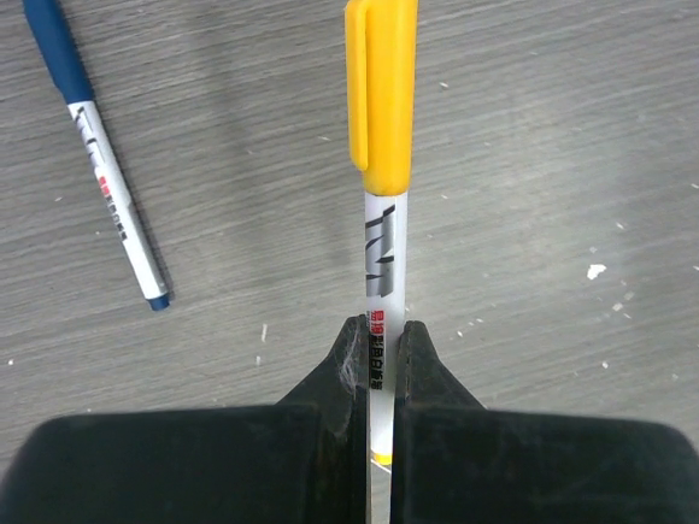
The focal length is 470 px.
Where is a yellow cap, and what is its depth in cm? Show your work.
Pixel: (381, 16)
Edge pixels: (348, 87), (413, 87)
Apparent span = 413 - 348 = 65 px
Physical span: about 1.3 cm
Distance from the camera = focal length * physical span / apparent span = 470 * 1.3 / 65 = 9.4 cm
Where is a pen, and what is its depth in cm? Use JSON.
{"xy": [46, 22], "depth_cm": 18.7}
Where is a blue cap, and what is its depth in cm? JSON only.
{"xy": [159, 302], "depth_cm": 23.2}
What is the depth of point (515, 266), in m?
0.255
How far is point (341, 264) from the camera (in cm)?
24.4
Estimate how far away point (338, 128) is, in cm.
22.2
